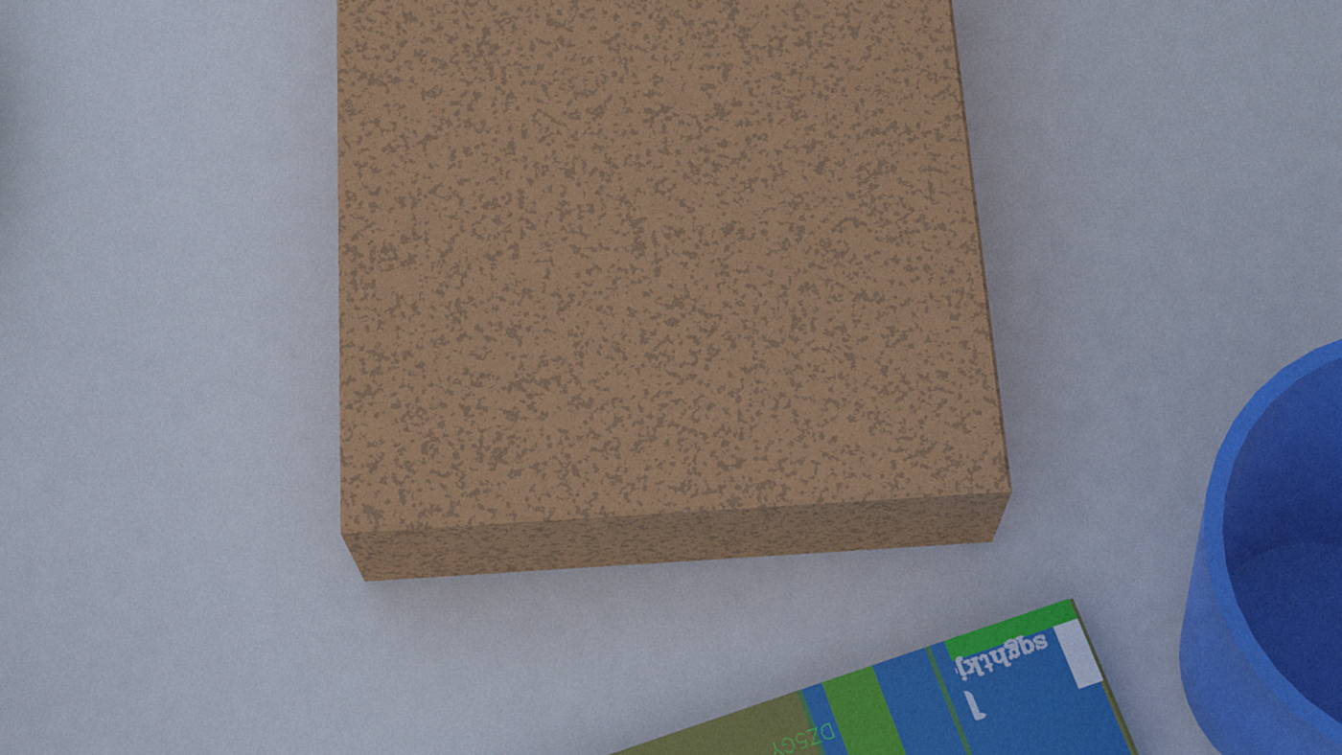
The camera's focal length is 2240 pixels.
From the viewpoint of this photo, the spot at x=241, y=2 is 49 centimeters away.
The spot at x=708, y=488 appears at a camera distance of 41 centimeters.
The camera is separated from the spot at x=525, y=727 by 43 centimeters.
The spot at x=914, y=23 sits 45 centimeters from the camera.
